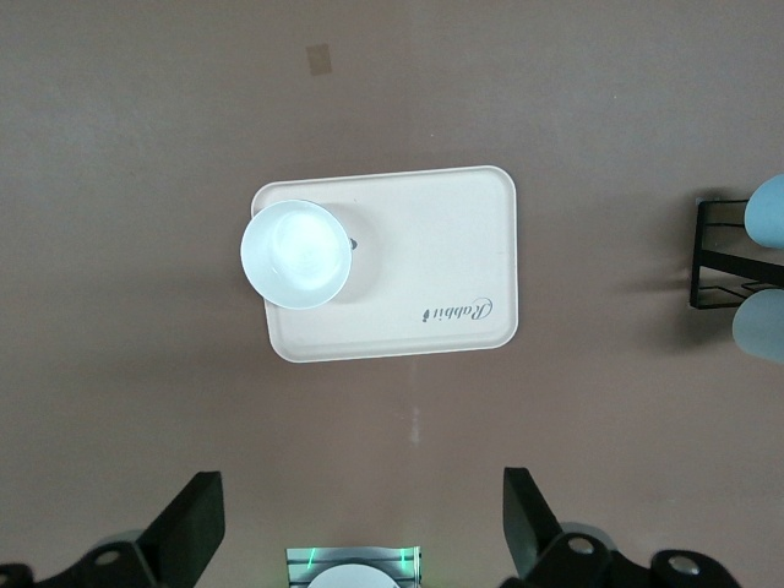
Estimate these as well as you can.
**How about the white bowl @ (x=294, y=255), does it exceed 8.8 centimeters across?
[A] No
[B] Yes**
B

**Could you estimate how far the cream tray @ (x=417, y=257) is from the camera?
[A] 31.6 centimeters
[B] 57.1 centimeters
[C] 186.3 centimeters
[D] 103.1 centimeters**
B

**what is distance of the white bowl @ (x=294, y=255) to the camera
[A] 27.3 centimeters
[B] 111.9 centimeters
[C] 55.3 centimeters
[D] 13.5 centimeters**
C

